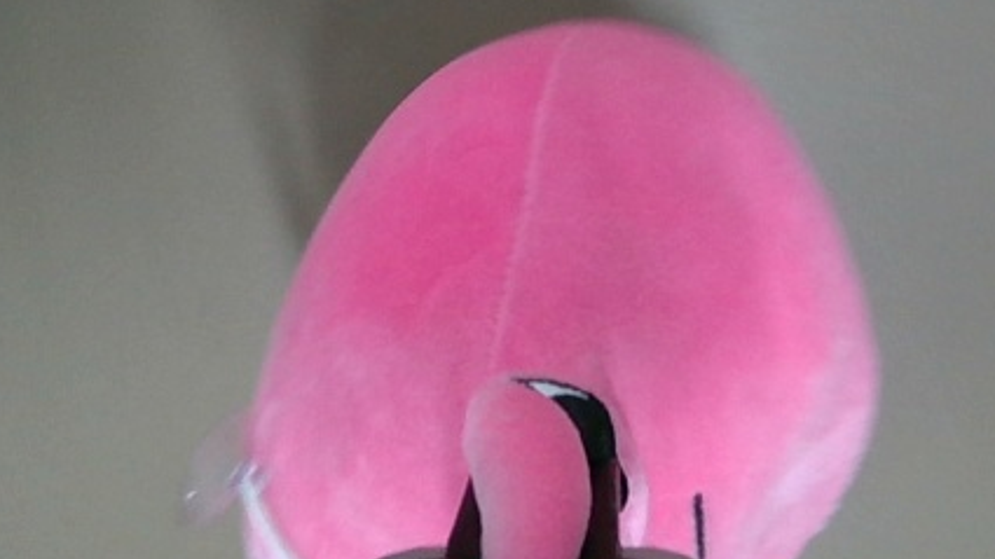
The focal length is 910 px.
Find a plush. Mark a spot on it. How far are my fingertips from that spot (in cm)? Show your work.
Where the fingertips would meet: pixel (545, 508), depth ~ 16.4 cm
Plush: pixel (586, 211), depth ~ 19.0 cm
Forward = object depth - fingertip depth = 19.0 - 16.4 = 2.6 cm
Right of the fingertips ~ 0.7 cm
Down from the fingertips ~ -5.3 cm
Total distance = sqrt(forward**2 + right**2 + down**2) = sqrt(2.6**2 + 0.7**2 + (-5.3)**2) = 5.9 cm
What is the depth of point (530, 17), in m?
0.33
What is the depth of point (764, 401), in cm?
19.7
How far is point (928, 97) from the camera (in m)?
0.34
